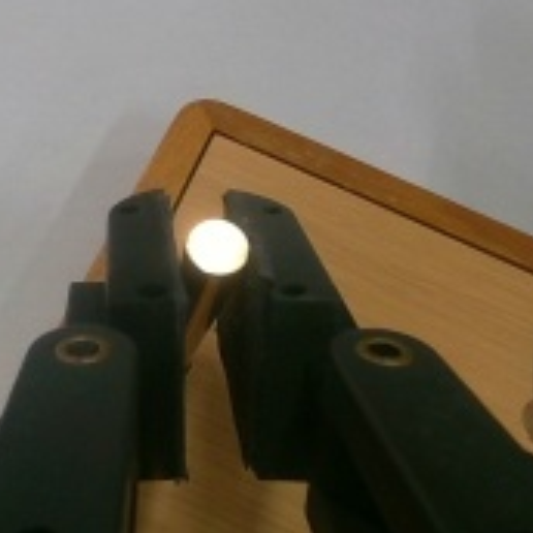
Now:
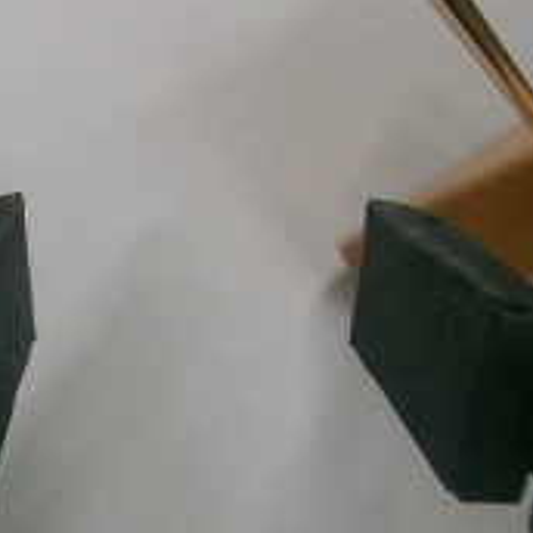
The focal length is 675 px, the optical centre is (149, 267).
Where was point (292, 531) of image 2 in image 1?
out of view
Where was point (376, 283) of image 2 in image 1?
on the gripper
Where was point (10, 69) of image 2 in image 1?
out of view
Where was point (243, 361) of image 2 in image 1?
out of view
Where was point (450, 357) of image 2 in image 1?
on the gripper
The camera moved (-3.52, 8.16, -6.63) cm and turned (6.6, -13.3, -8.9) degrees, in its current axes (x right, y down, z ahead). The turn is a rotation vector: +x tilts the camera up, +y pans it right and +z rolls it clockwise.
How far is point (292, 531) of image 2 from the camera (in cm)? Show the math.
Match in image 1: out of view, so can't triangulate
Depth by eye ≈ 13.2 cm
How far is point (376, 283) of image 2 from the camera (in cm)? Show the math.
Match in image 1: it moves with the camera, so can't triangulate
Depth by eye ≈ 10.3 cm
